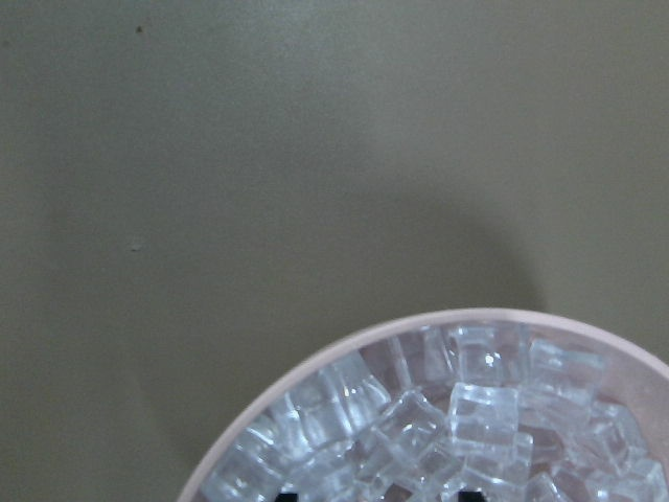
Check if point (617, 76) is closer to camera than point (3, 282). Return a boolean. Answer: false
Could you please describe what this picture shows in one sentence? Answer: A round, pale pink container holding clear, ice-like cubes sits on a plain greyish-brown surface, partly cut off by the bottom of the picture.
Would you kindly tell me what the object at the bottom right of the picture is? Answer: A pale pink round container
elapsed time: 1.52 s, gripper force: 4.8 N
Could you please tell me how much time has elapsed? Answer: 1.52 s
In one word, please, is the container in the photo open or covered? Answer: Open
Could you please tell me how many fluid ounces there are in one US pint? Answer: There are 16 US fluid ounces in one US pint.
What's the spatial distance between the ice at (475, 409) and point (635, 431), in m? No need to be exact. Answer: 0.07
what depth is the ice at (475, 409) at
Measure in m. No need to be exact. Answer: 0.19
